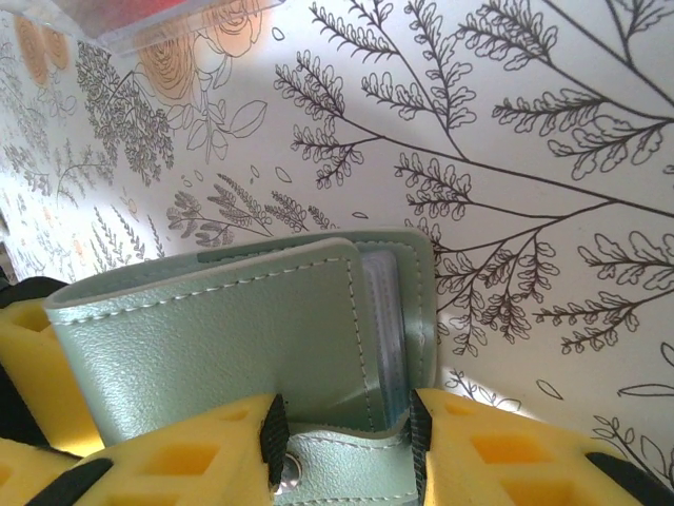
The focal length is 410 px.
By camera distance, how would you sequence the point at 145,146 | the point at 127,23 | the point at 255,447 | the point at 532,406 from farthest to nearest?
the point at 145,146 > the point at 127,23 > the point at 532,406 > the point at 255,447

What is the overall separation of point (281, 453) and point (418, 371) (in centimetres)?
3.7

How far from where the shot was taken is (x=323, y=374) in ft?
0.292

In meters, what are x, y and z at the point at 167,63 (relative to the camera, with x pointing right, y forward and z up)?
(-0.060, 0.142, 0.066)

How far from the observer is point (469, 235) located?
0.088 metres

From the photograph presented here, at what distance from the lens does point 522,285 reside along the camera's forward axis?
0.083m

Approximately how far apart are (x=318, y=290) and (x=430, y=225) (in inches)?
1.18

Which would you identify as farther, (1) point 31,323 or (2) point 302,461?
(1) point 31,323

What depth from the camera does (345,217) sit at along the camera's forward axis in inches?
4.32

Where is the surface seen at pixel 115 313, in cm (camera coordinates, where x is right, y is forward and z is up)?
(-4.6, 8.3, -1.2)

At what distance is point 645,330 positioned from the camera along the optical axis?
0.071 m

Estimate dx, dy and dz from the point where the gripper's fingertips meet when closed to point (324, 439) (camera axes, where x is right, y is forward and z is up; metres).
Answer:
(-0.005, -0.004, -0.005)

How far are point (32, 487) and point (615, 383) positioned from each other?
0.114m

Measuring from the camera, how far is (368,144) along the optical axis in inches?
3.83

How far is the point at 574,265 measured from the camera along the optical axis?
0.247ft

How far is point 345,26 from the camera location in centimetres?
9.1

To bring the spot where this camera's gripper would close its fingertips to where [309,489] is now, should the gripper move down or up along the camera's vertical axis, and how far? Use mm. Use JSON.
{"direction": "down", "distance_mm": 20}

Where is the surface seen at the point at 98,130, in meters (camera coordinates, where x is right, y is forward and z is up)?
(-0.119, 0.201, 0.060)

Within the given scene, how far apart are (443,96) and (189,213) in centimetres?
11.9

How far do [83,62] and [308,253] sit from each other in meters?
0.177

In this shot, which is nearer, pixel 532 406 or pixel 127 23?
pixel 532 406

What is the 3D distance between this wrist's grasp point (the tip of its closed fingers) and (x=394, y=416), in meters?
0.014

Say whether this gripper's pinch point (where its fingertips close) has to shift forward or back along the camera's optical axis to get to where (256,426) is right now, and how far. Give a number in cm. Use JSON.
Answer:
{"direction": "back", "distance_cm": 2.0}

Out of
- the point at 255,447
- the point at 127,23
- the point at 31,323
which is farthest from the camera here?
the point at 127,23

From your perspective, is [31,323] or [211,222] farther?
[211,222]

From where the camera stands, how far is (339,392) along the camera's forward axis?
9.1 centimetres
